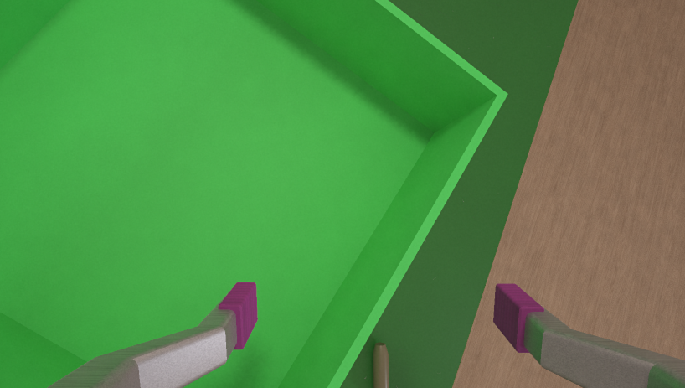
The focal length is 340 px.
Estimate the extra distance from the camera to point (x=466, y=175) compared with the bin @ (x=210, y=173). In inches, please. Return JSON. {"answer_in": 2.0}
For this image, determine the depth of the plug @ (x=380, y=369). In inches, please. Return JSON. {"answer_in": 10.2}
closest to cam between point (x=556, y=231) and point (x=149, y=0)? Return JSON. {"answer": "point (x=149, y=0)"}
Need the closer of point (x=576, y=2) and point (x=277, y=95) to the camera. Return JSON. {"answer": "point (x=277, y=95)"}
For this image, determine the depth of point (x=13, y=271). In inches, please. Return JSON. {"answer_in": 8.8}
